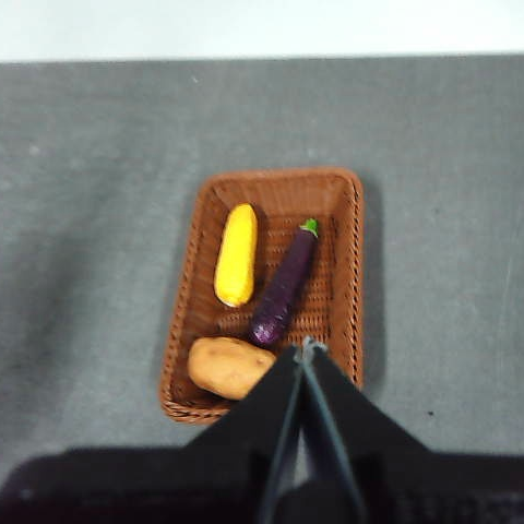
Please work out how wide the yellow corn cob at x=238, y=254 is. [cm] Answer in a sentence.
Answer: The breadth of the yellow corn cob at x=238, y=254 is about 4.2 cm.
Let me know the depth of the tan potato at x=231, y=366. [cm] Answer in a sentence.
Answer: The tan potato at x=231, y=366 appears at a camera distance of 46.3 cm.
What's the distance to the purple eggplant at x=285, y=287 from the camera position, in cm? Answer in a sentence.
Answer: The camera sees the purple eggplant at x=285, y=287 at a depth of 52.0 cm.
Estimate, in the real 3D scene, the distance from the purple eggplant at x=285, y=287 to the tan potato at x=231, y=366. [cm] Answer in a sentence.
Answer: Measured in 3D, the distance from the purple eggplant at x=285, y=287 to the tan potato at x=231, y=366 is 10.3 cm.
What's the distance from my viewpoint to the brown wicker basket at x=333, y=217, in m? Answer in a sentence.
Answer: Relative to the camera, the brown wicker basket at x=333, y=217 sits at a depth of 0.599 m.
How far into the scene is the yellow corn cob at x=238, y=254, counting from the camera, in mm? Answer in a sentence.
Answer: The z-distance from the camera to the yellow corn cob at x=238, y=254 is 541 mm.
